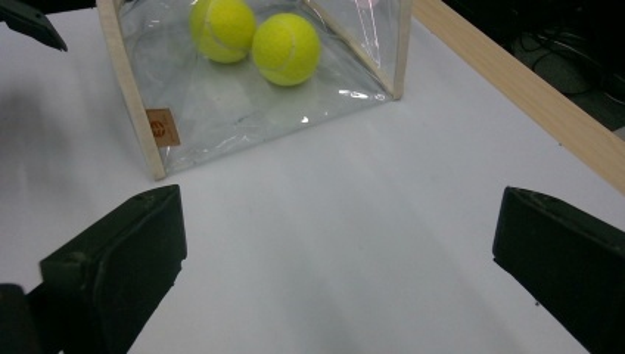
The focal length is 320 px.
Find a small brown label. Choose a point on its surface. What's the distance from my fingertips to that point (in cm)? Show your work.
Where the fingertips would meet: at (337, 195), depth ≈ 11.2 cm
Small brown label: at (162, 127), depth ≈ 24.1 cm
Forward = object depth − fingertip depth = 24.1 − 11.2 = 12.9 cm
Right of the fingertips ≈ -12.1 cm
Down from the fingertips ≈ -4.3 cm
Total distance = √(forward² + right² + down²) = √(12.9² + (-12.1)² + (-4.3)²) = 18.2 cm
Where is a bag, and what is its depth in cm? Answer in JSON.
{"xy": [221, 111], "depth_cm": 31.0}
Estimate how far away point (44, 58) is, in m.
0.335
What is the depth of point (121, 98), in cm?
31.1
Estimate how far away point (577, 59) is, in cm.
147.9
